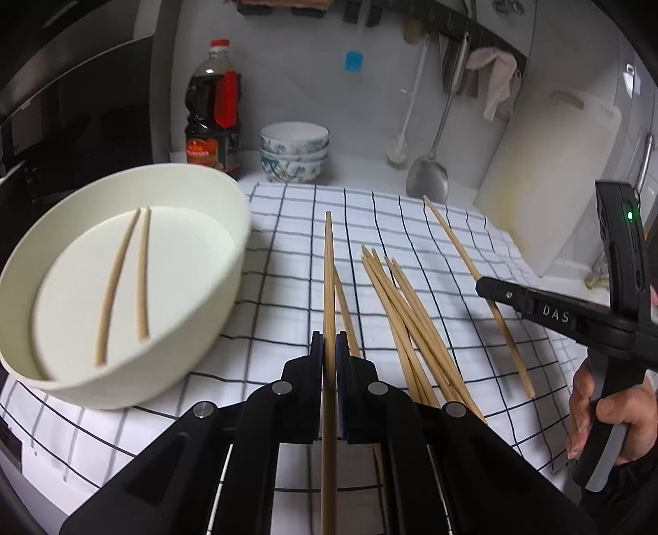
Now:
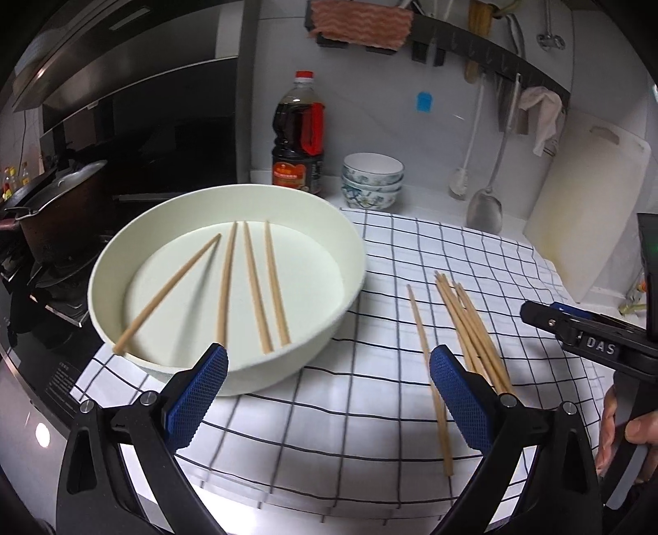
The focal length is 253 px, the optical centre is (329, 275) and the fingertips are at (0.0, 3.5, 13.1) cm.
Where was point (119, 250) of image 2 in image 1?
[23, 259]
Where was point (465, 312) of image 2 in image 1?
[399, 294]
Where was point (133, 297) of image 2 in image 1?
[38, 308]
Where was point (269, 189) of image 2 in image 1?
[169, 168]
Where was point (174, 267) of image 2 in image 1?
[75, 268]
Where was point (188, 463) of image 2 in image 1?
[87, 482]
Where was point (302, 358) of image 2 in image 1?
[180, 362]
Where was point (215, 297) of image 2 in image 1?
[102, 297]
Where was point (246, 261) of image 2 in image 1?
[139, 251]
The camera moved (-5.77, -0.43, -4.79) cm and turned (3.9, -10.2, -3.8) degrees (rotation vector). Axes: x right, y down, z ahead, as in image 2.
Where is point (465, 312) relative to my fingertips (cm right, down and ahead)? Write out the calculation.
In image 1: (399, 294)
Lens distortion: too large to triangulate
Depth ≈ 28.1 cm
Right of the camera ≈ 17.0 cm
Down from the camera ≈ 4.6 cm
Offset = (right, down, depth) − fingertips = (17.0, 4.6, 28.1) − (0.0, 3.5, 13.1) = (17.0, 1.1, 15.0) cm
Would the fingertips close on that exact spot? no
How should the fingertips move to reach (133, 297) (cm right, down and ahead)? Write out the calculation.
In image 1: (38, 308)
Lens distortion: too large to triangulate
Depth ≈ 22.2 cm
Right of the camera ≈ -22.3 cm
Down from the camera ≈ 2.5 cm
Offset = (right, down, depth) − fingertips = (-22.3, 2.5, 22.2) − (0.0, 3.5, 13.1) = (-22.3, -1.0, 9.1) cm
Would the fingertips close on that exact spot? no
